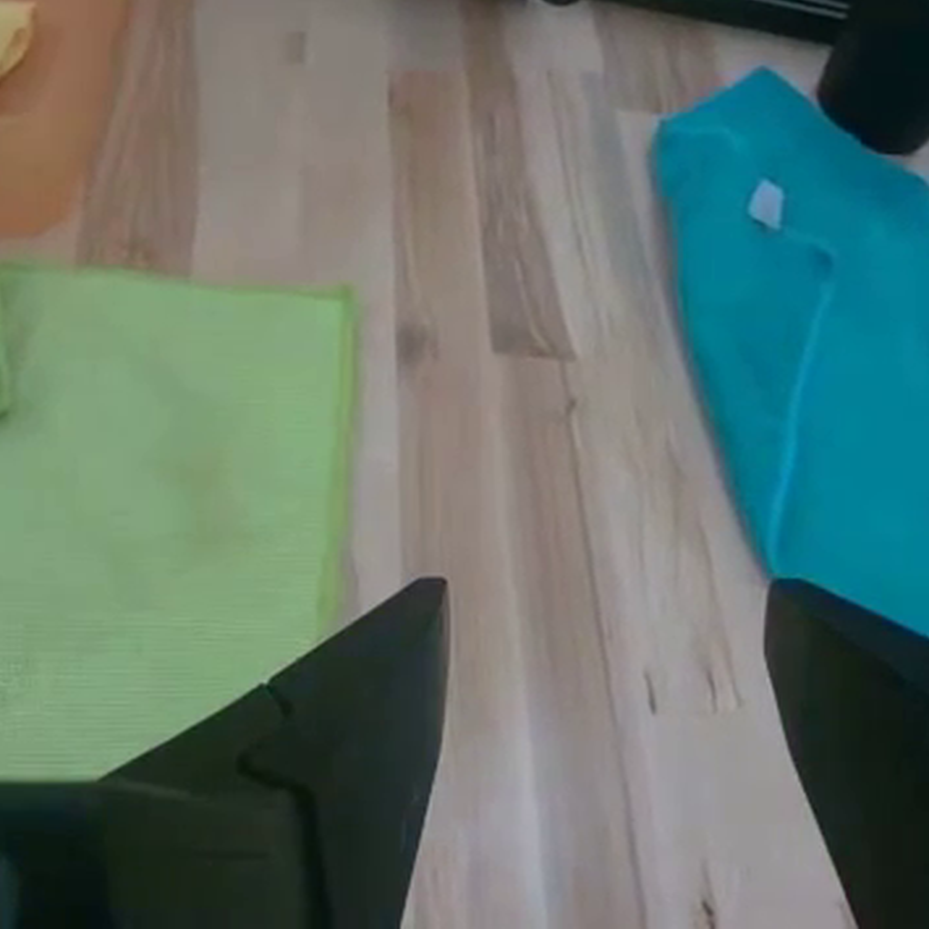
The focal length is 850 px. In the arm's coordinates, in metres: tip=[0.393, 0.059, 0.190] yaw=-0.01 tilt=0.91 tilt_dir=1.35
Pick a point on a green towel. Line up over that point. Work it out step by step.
Green towel: at (17, 495)
Where the gripper would land: (398, 816)
Error right in the picture ≈ -0.144 m
Error up in the picture ≈ 0.100 m
Picture right, in the arm's axes = (cos(yaw), sin(yaw)) = (cos(-0.01), sin(-0.01)) = (1.000, -0.010)
Picture up, in the arm's axes = (-sin(yaw), cos(yaw)) = (0.010, 1.000)
Move = error right · picture right + error up · picture up = -0.144 · (1.000, -0.010) + 0.100 · (0.010, 1.000) = (-0.143, 0.101) m
Target = tip + move = (0.393, 0.059) + (-0.143, 0.101) = (0.250, 0.160) m
Distance to move = √((-0.143)² + 0.101²) = 0.175 m
Lined up to begin with (within 0.02 m)? 0.175 ≥ 0.02, so no
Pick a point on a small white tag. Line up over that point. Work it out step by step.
Small white tag: at (768, 197)
Where the gripper would land: (398, 816)
Error right in the picture ≈ 0.166 m
Error up in the picture ≈ 0.311 m
Picture right, in the arm's axes = (cos(yaw), sin(yaw)) = (cos(-0.01), sin(-0.01)) = (1.000, -0.010)
Picture up, in the arm's axes = (-sin(yaw), cos(yaw)) = (0.010, 1.000)
Move = error right · picture right + error up · picture up = 0.166 · (1.000, -0.010) + 0.311 · (0.010, 1.000) = (0.169, 0.309) m
Target = tip + move = (0.393, 0.059) + (0.169, 0.309) = (0.562, 0.368) m
Distance to move = √(0.169² + 0.309²) = 0.352 m
Lined up to begin with (within 0.02 m)? 0.352 ≥ 0.02, so no
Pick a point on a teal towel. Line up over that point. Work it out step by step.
Teal towel: at (807, 231)
Where the gripper would land: (398, 816)
Error right in the picture ≈ 0.199 m
Error up in the picture ≈ 0.310 m
Picture right, in the arm's axes = (cos(yaw), sin(yaw)) = (cos(-0.01), sin(-0.01)) = (1.000, -0.010)
Picture up, in the arm's axes = (-sin(yaw), cos(yaw)) = (0.010, 1.000)
Move = error right · picture right + error up · picture up = 0.199 · (1.000, -0.010) + 0.310 · (0.010, 1.000) = (0.202, 0.308) m
Target = tip + move = (0.393, 0.059) + (0.202, 0.308) = (0.595, 0.367) m
Distance to move = √(0.202² + 0.308²) = 0.368 m
Lined up to begin with (within 0.02 m)? 0.368 ≥ 0.02, so no
